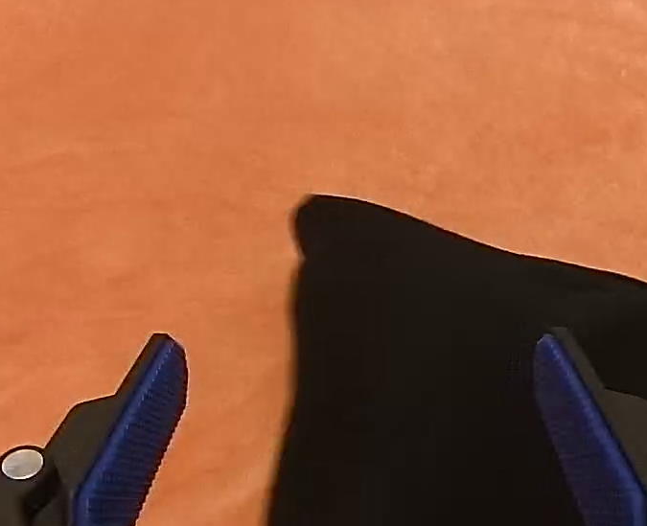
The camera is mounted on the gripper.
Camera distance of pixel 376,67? 36.3 centimetres
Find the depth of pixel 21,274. 26.7 centimetres
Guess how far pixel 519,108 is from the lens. 34.1 centimetres
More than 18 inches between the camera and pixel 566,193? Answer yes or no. No
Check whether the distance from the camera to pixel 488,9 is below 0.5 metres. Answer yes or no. Yes
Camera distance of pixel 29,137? 32.5 centimetres
